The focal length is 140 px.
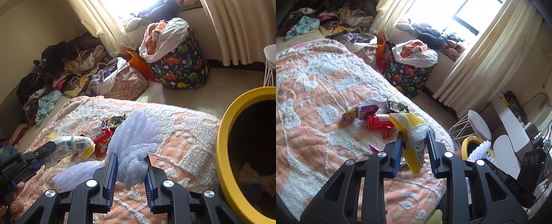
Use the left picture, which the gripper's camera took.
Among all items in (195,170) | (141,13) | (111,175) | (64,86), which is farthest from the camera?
(64,86)

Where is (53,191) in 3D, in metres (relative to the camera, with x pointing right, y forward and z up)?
(-0.049, 0.057, -0.045)

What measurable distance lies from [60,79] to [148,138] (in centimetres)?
171.4

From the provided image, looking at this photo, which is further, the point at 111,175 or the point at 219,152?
the point at 219,152

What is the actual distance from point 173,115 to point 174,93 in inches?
37.78

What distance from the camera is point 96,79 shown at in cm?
133.1

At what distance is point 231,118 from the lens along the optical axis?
0.639 feet

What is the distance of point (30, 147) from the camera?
57.6 centimetres

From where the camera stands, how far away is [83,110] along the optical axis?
56.6 cm

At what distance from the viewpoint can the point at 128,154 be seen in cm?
10.6

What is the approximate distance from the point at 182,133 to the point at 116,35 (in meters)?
1.577

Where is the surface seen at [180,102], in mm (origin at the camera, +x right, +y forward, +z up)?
(349, 1084, 85)

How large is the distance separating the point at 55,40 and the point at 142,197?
2711mm

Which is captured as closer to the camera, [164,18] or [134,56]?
[164,18]

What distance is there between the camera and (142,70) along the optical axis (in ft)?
5.046

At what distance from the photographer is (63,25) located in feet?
6.312

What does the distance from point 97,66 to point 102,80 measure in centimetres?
54.2

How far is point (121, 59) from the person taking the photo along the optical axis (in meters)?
1.419

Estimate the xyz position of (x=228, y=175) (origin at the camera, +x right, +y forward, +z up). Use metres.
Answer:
(0.117, 0.131, -0.077)

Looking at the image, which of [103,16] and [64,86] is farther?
[64,86]

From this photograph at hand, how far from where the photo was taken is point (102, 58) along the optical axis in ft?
5.563

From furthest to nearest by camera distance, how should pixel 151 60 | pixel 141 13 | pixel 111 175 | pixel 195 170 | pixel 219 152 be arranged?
pixel 141 13, pixel 151 60, pixel 195 170, pixel 219 152, pixel 111 175

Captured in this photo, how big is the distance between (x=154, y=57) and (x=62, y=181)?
1011mm
